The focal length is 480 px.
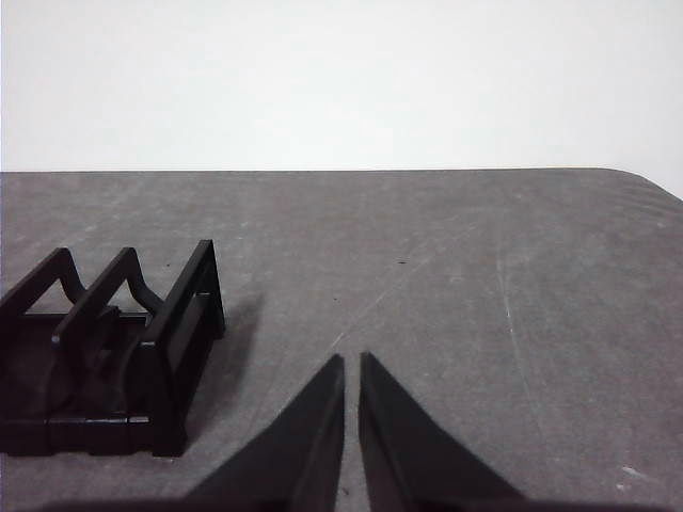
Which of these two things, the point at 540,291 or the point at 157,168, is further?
the point at 157,168

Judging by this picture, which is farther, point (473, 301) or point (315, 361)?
point (473, 301)

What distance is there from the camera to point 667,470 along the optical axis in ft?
0.856

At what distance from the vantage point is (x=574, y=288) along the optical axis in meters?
0.428

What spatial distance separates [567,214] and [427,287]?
254mm

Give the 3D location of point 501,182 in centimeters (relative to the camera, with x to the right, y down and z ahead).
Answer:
(21.3, -10.1, 68.1)

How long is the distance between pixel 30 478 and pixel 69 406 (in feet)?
0.130

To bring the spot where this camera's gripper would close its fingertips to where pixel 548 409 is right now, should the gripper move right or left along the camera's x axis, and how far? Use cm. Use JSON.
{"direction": "right", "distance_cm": 12.2}

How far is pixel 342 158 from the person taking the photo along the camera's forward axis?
724 mm

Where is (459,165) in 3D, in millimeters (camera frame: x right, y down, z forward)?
(167, -135, 734)

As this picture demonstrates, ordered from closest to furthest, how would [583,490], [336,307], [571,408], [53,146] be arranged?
[583,490]
[571,408]
[336,307]
[53,146]

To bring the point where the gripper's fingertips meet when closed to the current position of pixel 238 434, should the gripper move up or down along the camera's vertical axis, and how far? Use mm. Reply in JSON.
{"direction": "down", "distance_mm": 76}

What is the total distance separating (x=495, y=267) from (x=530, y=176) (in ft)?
0.991

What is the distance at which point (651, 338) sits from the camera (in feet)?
1.198

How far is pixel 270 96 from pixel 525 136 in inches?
14.86

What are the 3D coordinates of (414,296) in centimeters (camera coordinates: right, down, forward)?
(5.6, 3.6, 41.6)

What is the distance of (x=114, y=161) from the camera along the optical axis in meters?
0.717

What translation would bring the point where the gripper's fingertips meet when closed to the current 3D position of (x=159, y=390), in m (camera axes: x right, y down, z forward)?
(-0.099, 0.040, 0.125)

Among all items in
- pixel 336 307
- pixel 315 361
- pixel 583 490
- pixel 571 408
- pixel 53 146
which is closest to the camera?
pixel 583 490

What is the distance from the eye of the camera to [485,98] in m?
0.692

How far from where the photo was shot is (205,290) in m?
0.332

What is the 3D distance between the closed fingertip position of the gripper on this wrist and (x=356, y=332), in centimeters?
24.9

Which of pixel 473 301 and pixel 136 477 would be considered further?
pixel 473 301

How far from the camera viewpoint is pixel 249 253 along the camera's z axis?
0.484 m

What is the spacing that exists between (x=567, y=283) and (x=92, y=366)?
0.384m

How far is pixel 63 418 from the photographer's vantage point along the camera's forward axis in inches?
10.37

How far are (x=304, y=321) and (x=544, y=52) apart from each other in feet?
1.743
